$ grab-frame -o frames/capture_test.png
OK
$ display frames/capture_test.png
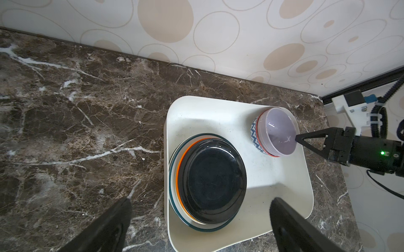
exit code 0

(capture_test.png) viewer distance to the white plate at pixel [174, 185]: 0.25 m
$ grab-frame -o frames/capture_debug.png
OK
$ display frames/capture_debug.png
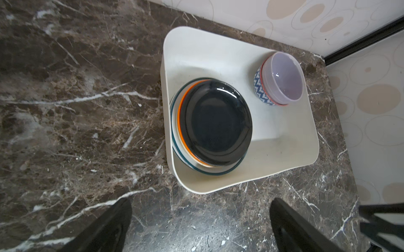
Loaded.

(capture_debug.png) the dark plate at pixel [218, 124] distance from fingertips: 0.19 m
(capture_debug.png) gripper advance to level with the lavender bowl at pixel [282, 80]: 0.32 m
